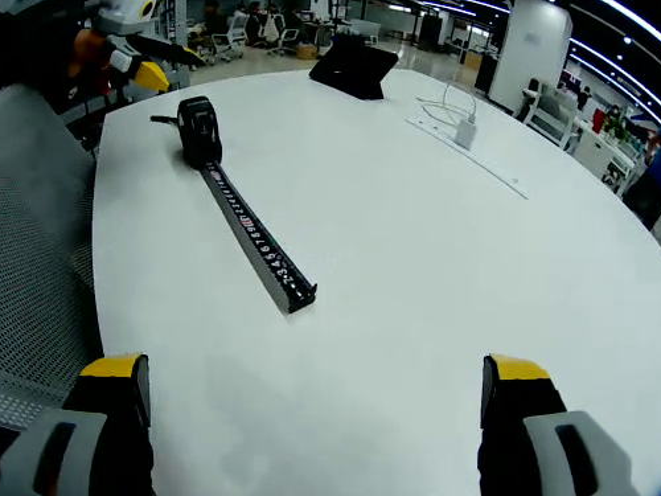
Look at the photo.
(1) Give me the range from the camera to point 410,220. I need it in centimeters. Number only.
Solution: 31.1
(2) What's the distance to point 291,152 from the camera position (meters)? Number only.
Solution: 0.380
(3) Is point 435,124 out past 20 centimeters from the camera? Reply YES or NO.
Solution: YES
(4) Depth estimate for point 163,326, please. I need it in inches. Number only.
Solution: 7.4
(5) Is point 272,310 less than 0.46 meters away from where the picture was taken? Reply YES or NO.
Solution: YES
